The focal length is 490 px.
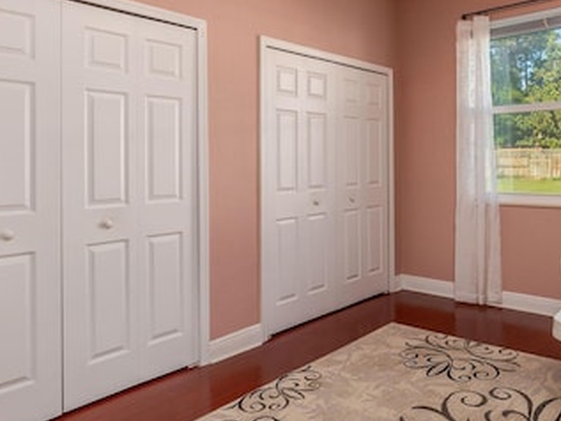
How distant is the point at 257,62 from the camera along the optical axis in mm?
3360

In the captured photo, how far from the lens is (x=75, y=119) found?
2610mm

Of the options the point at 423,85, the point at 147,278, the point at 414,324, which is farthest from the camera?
the point at 423,85

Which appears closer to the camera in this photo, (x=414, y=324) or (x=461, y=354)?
(x=461, y=354)

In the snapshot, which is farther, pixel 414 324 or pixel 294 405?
pixel 414 324

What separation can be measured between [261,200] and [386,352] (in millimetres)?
1305

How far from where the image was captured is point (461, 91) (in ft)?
12.9

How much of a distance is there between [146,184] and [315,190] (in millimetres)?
1395

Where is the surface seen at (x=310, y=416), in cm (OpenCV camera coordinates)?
(17, 98, 246)

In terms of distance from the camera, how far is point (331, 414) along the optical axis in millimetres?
2465

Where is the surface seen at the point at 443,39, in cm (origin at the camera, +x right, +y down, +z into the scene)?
(148, -155, 413)

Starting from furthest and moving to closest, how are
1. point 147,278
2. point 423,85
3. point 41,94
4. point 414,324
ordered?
point 423,85
point 414,324
point 147,278
point 41,94

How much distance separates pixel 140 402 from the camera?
2.80 m

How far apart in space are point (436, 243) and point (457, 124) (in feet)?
3.66

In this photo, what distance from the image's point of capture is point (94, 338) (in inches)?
110

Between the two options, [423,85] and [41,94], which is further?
[423,85]

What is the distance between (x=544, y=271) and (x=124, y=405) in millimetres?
3033

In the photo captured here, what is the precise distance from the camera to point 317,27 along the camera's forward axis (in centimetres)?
374

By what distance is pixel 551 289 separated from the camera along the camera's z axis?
3.63 metres

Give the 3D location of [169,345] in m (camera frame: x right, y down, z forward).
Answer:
(-0.61, 0.77, 3.09)

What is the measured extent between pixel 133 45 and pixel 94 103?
1.30ft

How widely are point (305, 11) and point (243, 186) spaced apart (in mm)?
1445

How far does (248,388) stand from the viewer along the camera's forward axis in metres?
2.84
